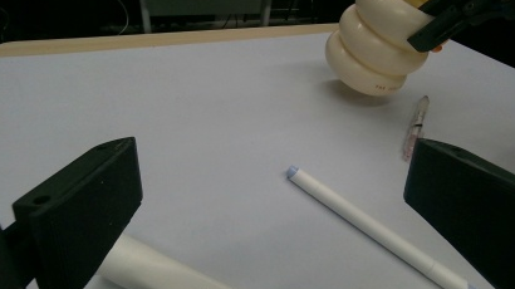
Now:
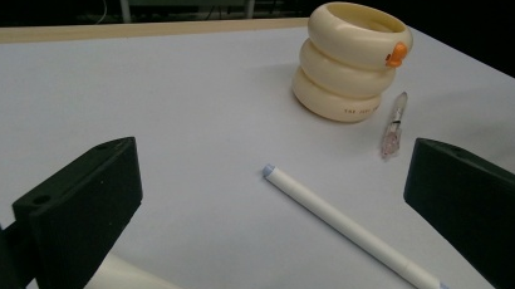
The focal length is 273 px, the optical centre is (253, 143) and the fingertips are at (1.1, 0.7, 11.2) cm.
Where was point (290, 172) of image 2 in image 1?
[314, 173]
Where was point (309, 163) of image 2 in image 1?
[332, 165]
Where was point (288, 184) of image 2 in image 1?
[311, 185]
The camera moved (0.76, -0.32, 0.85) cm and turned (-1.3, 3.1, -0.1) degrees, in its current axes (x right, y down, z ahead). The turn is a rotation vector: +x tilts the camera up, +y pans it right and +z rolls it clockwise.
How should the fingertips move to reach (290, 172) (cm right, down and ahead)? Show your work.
Same point in image 1: (314, 173)
Lens distortion: small
With the camera's turn undone = (314, 173) rotated by (1.3, -3.1, 0.1) degrees = (298, 167)
Disparity in x = 298 - 290 = 8 px, too small to triangulate
Estimated depth ≈ 23.0 cm
Right of the camera = (x - centre x) · depth / focal length = (290 - 253) · 23.0 / 273 = 3.1 cm
Down from the camera = (y - centre y) · depth / focal length = (172 - 143) · 23.0 / 273 = 2.4 cm
Offset = (right, down, depth) - fingertips = (3.1, 2.4, 23.0) - (1.1, 0.7, 11.2) = (2.0, 1.7, 11.8) cm
If I closed now, would that point be between the fingertips? no
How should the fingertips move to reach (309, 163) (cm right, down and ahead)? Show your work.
Same point in image 1: (332, 165)
Lens distortion: small
With the camera's turn undone = (332, 165) rotated by (1.3, -3.1, 0.1) degrees = (316, 159)
Disparity in x = 316 - 309 = 7 px, too small to triangulate
Estimated depth ≈ 24.2 cm
Right of the camera = (x - centre x) · depth / focal length = (309 - 253) · 24.2 / 273 = 5.0 cm
Down from the camera = (y - centre y) · depth / focal length = (163 - 143) · 24.2 / 273 = 1.8 cm
Offset = (right, down, depth) - fingertips = (5.0, 1.8, 24.2) - (1.1, 0.7, 11.2) = (3.9, 1.1, 13.0) cm
If I closed now, would that point be between the fingertips? no
